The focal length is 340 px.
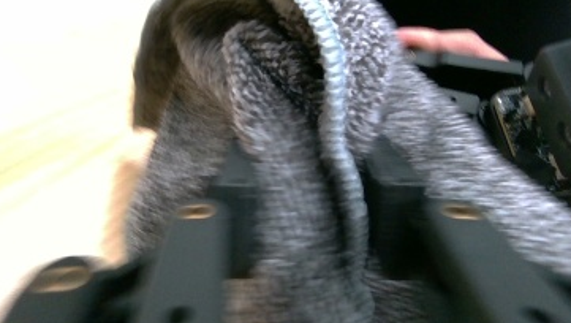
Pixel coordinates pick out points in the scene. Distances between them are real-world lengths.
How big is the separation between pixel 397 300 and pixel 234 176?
4.7cm

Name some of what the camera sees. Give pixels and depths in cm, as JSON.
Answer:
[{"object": "sock", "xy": [309, 121], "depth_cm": 9.1}]

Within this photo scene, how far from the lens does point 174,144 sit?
0.396 feet

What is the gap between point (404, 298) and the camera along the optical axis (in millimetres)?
81

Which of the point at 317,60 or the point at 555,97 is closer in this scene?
the point at 317,60

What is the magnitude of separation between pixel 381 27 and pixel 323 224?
2.20 inches

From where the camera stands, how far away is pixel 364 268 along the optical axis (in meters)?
0.09

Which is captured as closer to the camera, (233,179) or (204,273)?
(204,273)

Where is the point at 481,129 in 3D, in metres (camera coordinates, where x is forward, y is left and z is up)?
(0.159, -0.089, 0.015)

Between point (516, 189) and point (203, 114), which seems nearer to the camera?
point (516, 189)

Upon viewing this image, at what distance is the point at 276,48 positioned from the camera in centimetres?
9.3

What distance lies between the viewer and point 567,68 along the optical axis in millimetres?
129

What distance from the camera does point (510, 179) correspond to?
83mm

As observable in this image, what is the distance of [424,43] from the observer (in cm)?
17.1

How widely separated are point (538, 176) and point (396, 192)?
0.10 metres

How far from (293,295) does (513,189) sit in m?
0.06

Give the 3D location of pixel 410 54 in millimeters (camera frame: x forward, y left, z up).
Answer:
(170, -61, 53)

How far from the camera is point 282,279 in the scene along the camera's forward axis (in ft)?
0.26
